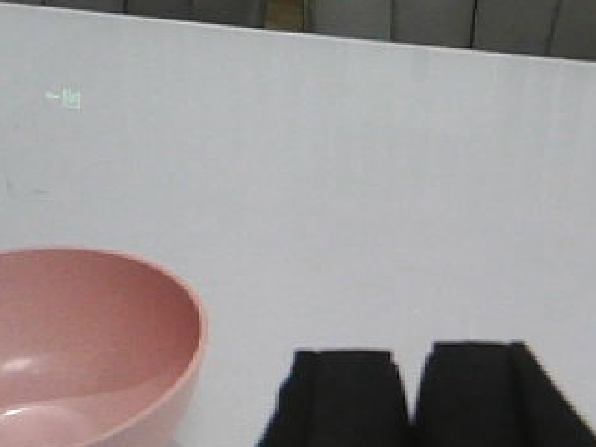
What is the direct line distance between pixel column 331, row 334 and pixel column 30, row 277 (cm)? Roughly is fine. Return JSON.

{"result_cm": 14}

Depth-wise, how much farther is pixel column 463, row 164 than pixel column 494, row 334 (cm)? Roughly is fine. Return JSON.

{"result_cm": 19}

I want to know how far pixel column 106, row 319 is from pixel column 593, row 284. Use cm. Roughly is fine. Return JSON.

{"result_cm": 27}

